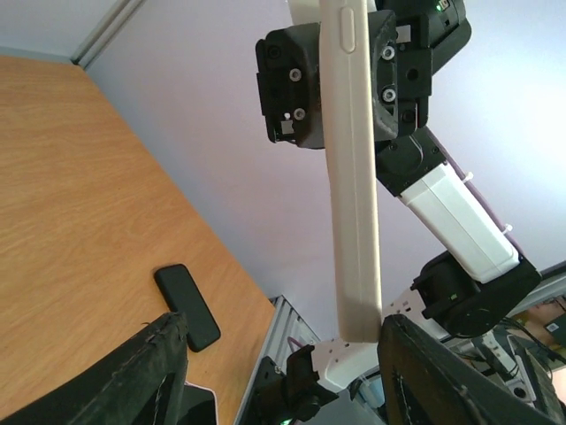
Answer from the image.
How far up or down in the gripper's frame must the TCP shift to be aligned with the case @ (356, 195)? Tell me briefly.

You'd move 4 cm up.

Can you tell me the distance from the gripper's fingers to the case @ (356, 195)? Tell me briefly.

It's 4 cm.

